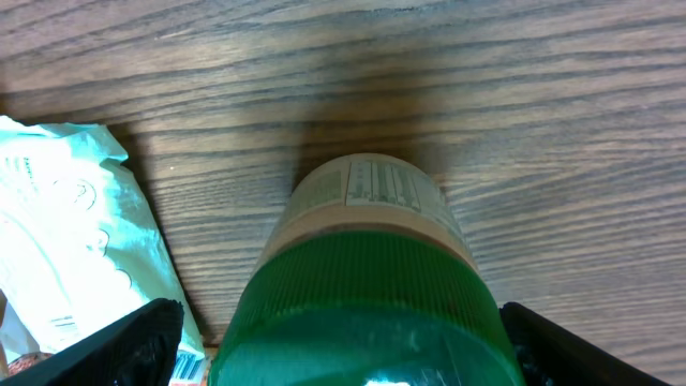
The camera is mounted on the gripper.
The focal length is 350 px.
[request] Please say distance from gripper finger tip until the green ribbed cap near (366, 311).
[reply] 0.040 metres
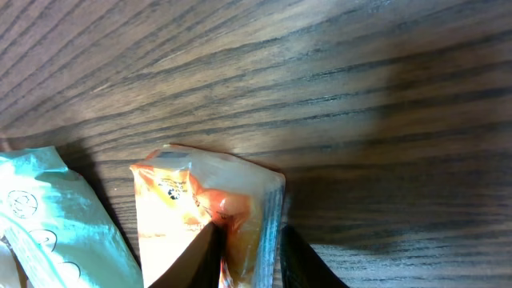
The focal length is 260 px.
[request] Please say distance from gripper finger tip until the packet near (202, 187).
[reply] 0.027 metres
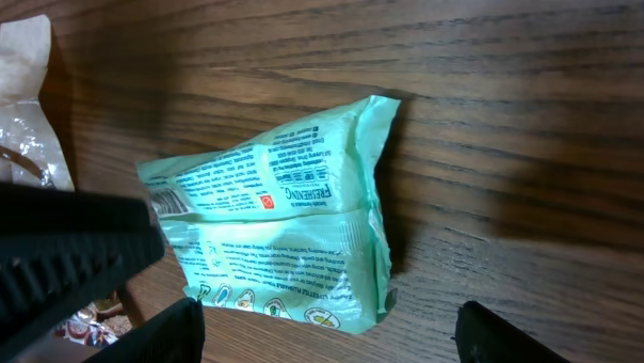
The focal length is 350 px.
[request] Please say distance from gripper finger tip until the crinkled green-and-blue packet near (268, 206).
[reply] 0.046 metres
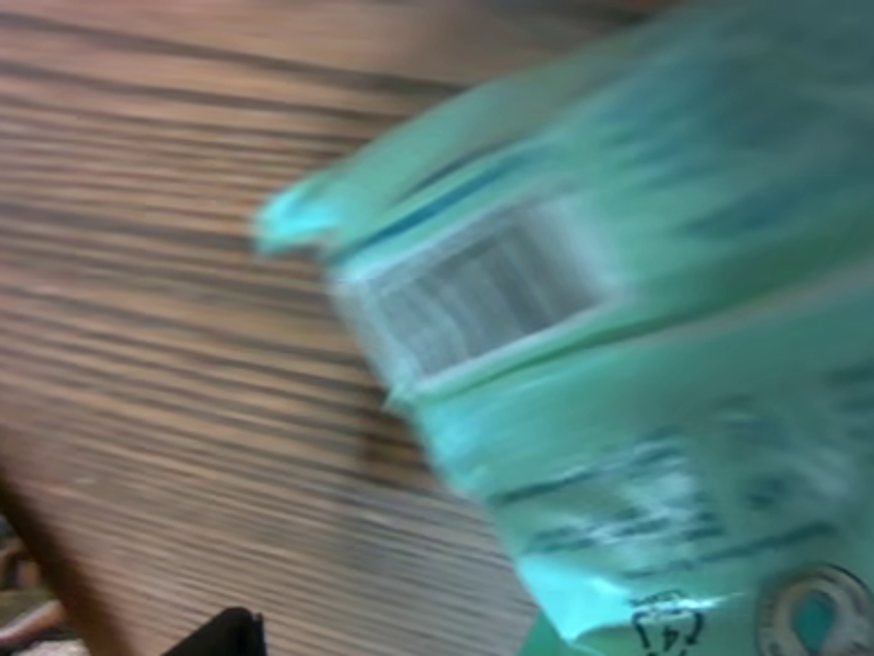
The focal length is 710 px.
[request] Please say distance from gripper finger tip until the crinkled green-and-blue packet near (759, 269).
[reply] 0.059 metres
